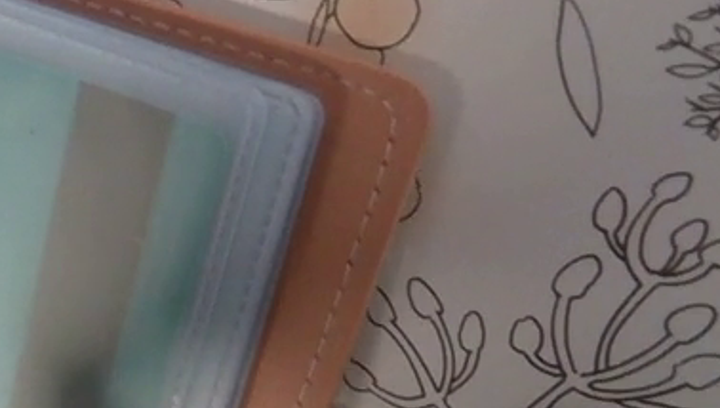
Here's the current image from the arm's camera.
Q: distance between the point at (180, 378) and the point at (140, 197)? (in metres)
Roughly 0.022 metres
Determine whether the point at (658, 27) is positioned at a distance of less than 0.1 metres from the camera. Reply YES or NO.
YES
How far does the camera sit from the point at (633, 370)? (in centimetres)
Roughly 9.3 centimetres
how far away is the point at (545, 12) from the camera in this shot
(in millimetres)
Roughly 88 millimetres
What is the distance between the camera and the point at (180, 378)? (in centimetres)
Roughly 9.5 centimetres
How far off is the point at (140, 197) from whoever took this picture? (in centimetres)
Roughly 9.2 centimetres
